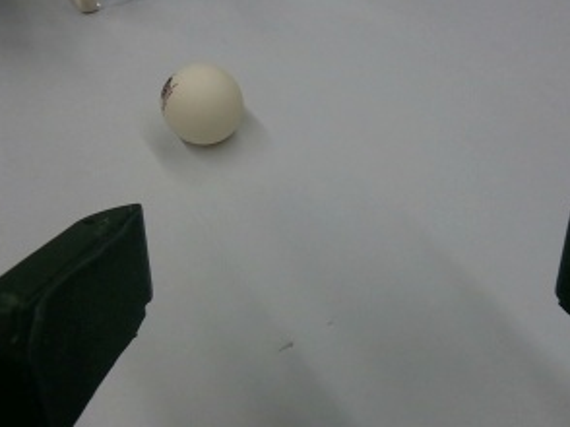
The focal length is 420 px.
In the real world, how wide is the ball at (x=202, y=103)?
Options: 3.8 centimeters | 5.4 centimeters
3.8 centimeters
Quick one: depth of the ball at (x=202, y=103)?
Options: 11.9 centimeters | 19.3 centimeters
19.3 centimeters
